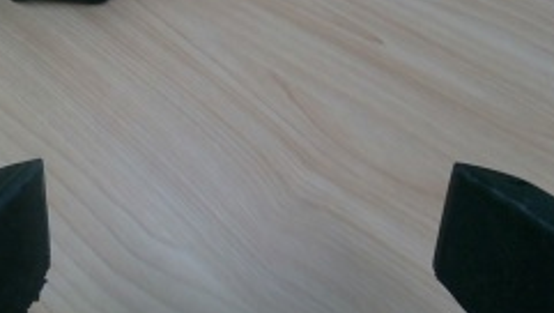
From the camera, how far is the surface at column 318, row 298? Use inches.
approx. 6.9 in
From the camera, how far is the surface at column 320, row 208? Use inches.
approx. 7.8 in
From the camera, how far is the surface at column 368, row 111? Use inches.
approx. 9.2 in
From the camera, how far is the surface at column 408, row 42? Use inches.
approx. 10.6 in
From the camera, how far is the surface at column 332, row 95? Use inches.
approx. 9.3 in
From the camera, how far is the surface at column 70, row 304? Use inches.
approx. 6.2 in
